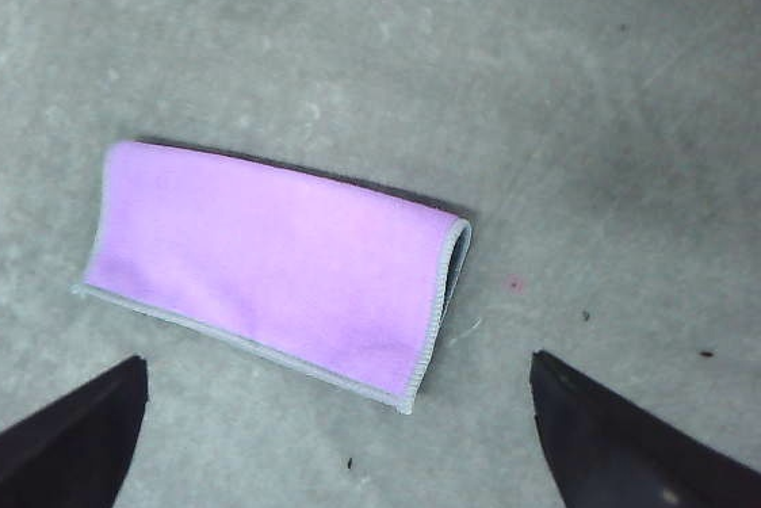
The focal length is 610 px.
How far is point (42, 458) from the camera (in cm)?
8.6
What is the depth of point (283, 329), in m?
0.362
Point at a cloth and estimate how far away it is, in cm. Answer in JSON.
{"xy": [272, 264], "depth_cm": 37.3}
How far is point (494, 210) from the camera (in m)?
0.332
